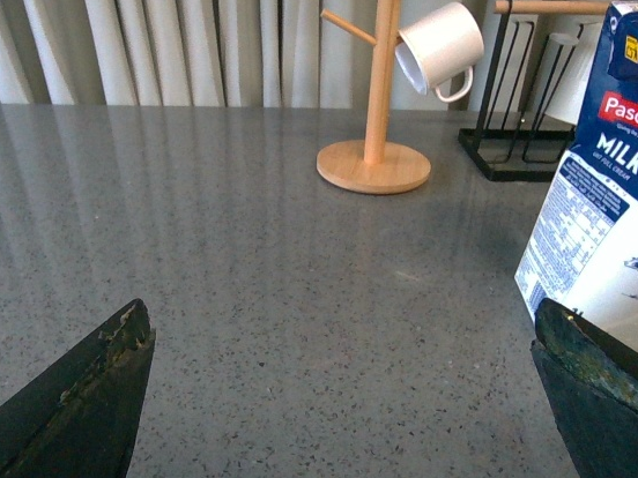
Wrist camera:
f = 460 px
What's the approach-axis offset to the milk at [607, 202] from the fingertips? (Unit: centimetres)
14.7 cm

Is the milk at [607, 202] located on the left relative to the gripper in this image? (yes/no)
no

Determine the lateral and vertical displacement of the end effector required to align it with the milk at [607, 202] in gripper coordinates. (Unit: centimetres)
right: 16.8 cm, then down: 5.6 cm

